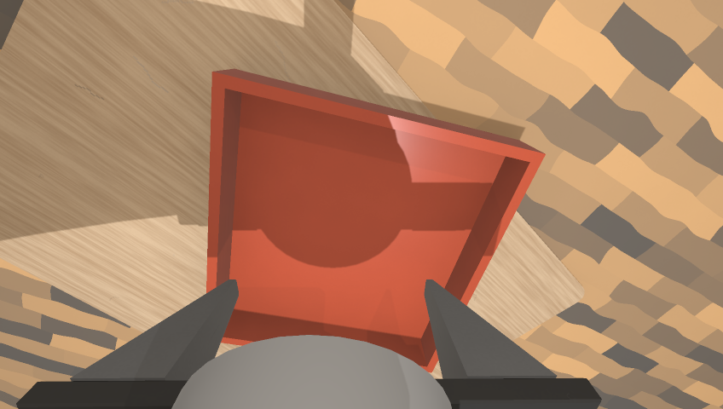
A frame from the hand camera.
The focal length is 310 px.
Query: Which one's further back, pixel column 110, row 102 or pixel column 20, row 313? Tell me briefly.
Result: I'd go with pixel column 20, row 313.
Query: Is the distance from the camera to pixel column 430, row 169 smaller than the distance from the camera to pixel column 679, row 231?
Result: Yes.
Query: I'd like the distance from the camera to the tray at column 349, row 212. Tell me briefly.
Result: Roughly 14.9 cm from the viewpoint.
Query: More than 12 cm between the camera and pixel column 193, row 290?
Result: Yes.
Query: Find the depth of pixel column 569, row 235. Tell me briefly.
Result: Around 16.3 cm.
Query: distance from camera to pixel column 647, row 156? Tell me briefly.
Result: About 14.4 cm.
